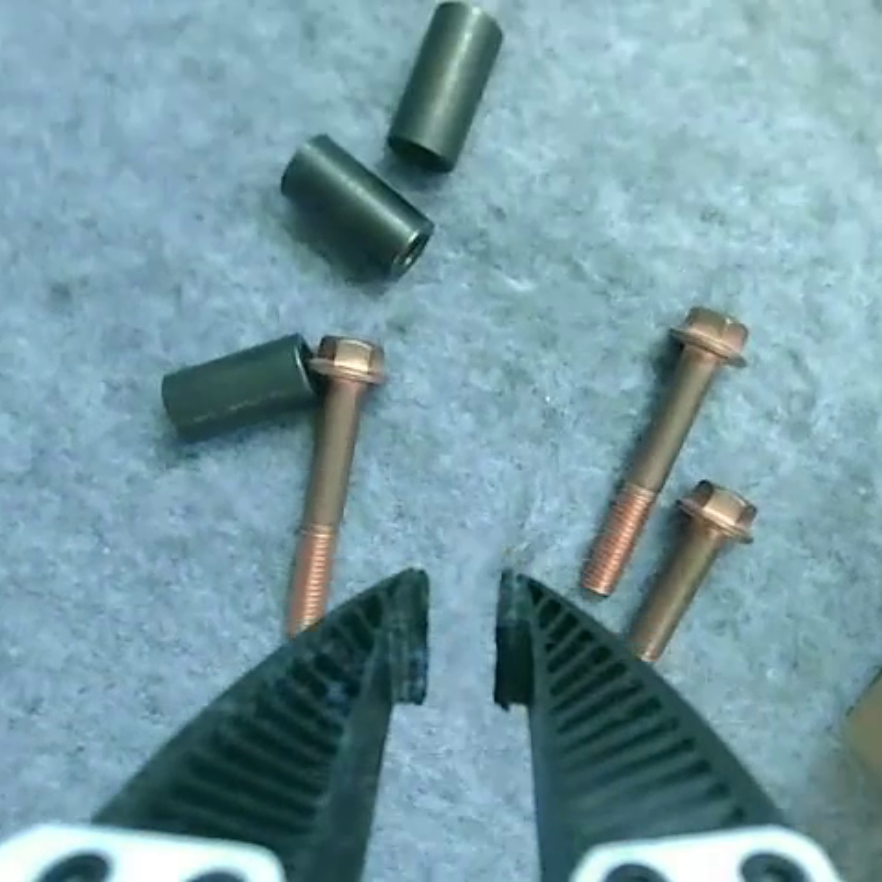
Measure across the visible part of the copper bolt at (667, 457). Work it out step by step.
True size ~ 6.6 cm
Endpoints: (626, 567), (721, 313)
Apparent size = sqrt((721 - 626)**2 + (567 - 313)**2) = 271 px
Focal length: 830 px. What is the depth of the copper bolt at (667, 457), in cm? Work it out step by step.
Distance = focal length * true size / apparent size = 830 * 6.6 / 271 = 20.2 cm
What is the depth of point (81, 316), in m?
0.209
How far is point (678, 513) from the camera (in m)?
0.210
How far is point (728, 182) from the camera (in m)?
0.209
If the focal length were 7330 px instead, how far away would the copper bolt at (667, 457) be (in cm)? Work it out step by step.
Distance = focal length * true size / apparent size = 7330 * 6.6 / 271 = 178.5 cm
